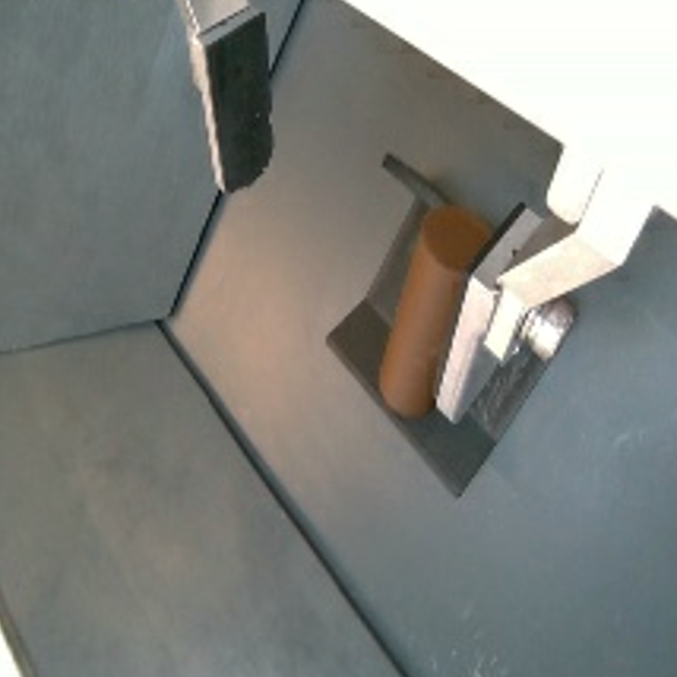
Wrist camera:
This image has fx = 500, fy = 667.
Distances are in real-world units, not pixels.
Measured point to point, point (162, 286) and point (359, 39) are 24 cm apart.
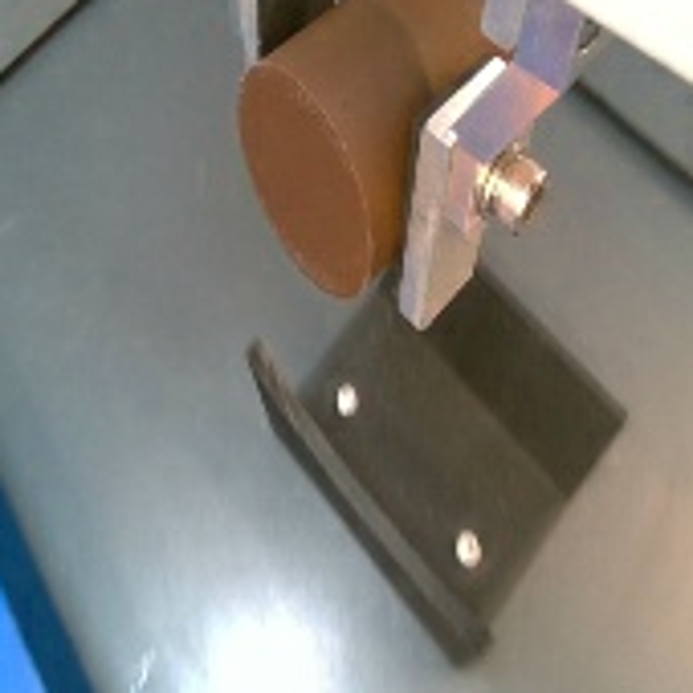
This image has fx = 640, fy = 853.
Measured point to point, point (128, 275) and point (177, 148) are 7 cm apart.
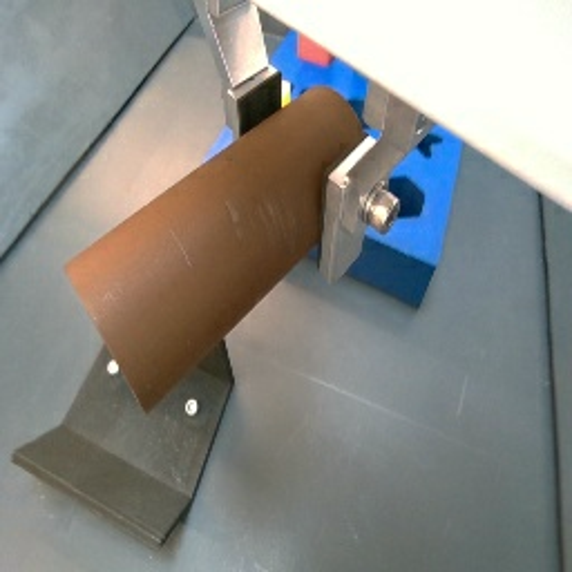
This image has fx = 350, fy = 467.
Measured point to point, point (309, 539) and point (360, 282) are 18 cm apart.
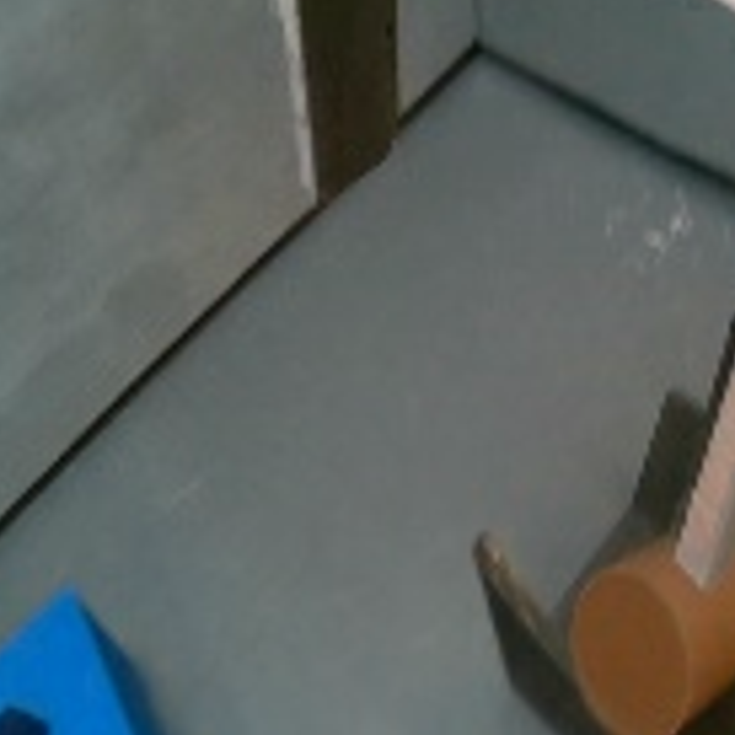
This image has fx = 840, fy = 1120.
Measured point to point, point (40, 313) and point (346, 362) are 16 cm apart.
